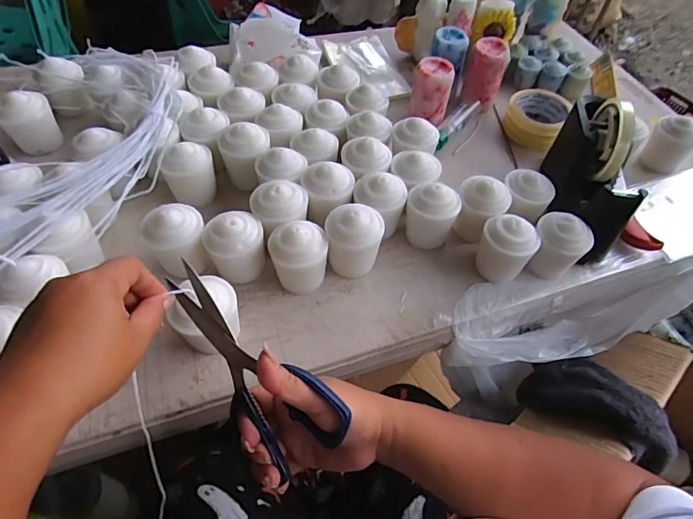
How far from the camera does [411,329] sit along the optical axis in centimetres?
44.1

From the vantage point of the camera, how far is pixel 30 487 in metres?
0.228

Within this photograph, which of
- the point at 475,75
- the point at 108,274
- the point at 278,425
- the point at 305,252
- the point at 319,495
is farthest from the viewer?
the point at 319,495

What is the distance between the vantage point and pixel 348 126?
548 mm

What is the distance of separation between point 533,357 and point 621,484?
21.9 cm

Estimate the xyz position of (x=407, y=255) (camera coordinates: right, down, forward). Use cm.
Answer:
(6.9, -0.5, 49.7)

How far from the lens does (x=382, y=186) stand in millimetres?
463

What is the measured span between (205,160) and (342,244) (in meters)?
0.195

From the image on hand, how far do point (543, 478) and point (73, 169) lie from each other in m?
0.502

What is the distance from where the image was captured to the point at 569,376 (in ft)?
1.847

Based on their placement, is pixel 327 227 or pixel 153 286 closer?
pixel 153 286

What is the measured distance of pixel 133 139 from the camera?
486 mm

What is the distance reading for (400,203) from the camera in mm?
475

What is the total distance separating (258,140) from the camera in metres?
0.512

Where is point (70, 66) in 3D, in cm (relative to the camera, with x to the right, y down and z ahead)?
(-35.8, -25.1, 59.3)

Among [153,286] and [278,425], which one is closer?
[153,286]

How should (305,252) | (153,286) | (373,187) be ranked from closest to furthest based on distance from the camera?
(153,286), (305,252), (373,187)

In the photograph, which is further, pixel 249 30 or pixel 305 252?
pixel 249 30

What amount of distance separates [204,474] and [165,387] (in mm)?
198

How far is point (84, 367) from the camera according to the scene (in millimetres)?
247

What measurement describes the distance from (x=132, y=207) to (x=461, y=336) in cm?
39.9

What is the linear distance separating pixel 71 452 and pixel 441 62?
58.8 centimetres

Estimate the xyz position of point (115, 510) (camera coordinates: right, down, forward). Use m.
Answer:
(-0.401, 0.438, 0.791)
